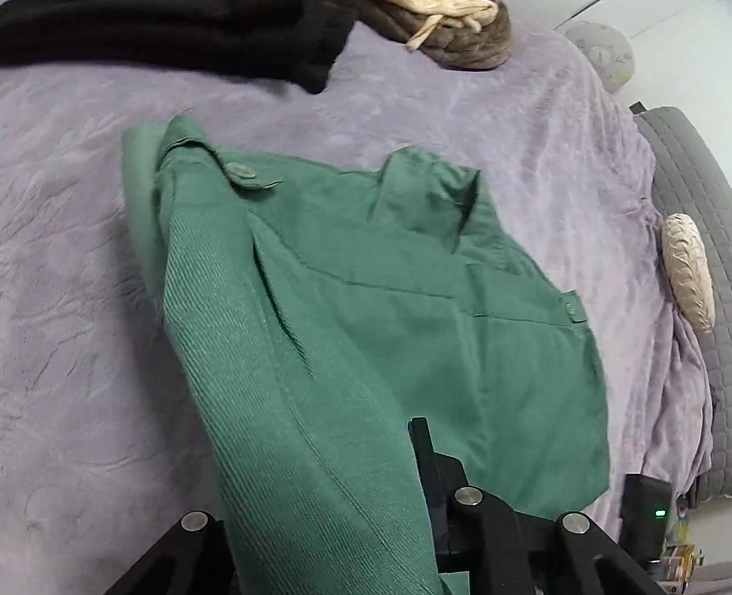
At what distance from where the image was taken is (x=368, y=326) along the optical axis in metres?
0.19

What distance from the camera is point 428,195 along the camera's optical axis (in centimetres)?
25.8

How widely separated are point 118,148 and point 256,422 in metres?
0.20

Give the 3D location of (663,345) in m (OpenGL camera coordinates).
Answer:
(0.703, -0.092, -0.592)

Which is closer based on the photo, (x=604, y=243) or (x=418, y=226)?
(x=418, y=226)

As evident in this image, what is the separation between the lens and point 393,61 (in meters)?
0.39

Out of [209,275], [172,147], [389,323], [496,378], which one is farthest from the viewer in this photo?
[496,378]

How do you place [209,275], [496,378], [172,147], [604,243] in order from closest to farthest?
[209,275] < [172,147] < [496,378] < [604,243]

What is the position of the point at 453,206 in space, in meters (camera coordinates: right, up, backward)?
(0.075, 0.081, -0.290)

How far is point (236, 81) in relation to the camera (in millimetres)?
228

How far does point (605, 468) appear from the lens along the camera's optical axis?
11.92 inches

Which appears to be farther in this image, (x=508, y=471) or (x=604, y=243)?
(x=604, y=243)

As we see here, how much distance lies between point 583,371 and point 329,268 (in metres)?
0.31

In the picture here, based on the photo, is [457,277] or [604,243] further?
[604,243]

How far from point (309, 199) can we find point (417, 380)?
0.403 feet

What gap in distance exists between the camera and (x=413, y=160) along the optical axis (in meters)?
0.27

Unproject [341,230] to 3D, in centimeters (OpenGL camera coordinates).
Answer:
(-1.5, 3.9, -20.0)

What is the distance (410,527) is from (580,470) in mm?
325

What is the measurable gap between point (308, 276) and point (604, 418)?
37.8 centimetres

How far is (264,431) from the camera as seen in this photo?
65mm

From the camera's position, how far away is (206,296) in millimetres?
81

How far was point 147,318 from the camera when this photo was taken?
0.14 m

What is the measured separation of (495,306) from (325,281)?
0.493 ft
